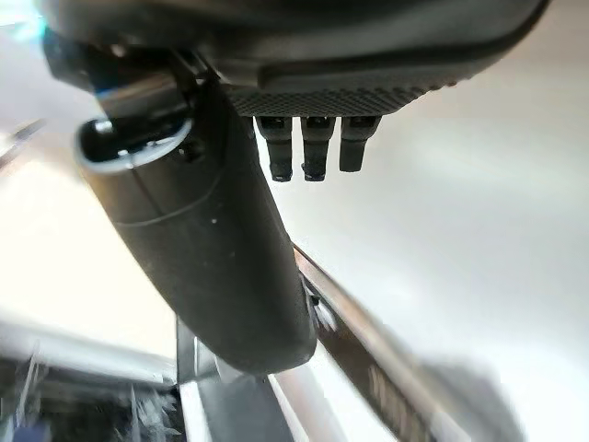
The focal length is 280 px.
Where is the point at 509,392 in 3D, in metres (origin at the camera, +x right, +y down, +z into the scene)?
(0.135, 0.102, 0.173)

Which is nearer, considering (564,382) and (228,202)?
(228,202)

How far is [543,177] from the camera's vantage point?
8.11 inches

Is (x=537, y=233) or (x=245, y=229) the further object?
(x=537, y=233)

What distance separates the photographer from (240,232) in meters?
0.06

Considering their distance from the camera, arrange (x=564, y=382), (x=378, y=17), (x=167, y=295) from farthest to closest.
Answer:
(x=564, y=382) → (x=167, y=295) → (x=378, y=17)

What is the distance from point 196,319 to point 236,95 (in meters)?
0.06

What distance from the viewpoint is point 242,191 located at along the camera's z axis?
2.40 inches

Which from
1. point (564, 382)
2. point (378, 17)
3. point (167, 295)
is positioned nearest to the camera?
point (378, 17)

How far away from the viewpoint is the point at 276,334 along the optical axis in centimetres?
8.5

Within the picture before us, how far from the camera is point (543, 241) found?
19.1cm

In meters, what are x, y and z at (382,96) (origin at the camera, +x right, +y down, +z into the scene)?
(0.021, -0.031, 0.065)

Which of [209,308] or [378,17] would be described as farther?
[209,308]

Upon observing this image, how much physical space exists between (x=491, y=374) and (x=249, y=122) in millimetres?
216

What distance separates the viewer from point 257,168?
2.61 inches

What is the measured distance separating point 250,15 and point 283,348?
8.6cm

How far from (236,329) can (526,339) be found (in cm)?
19.6

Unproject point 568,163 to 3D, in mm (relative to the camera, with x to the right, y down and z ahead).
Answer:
(197, -47, 198)

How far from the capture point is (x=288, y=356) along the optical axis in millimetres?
95

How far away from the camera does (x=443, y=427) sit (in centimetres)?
17.9

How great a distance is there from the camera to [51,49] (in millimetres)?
44

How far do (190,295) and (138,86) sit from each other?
0.152 feet
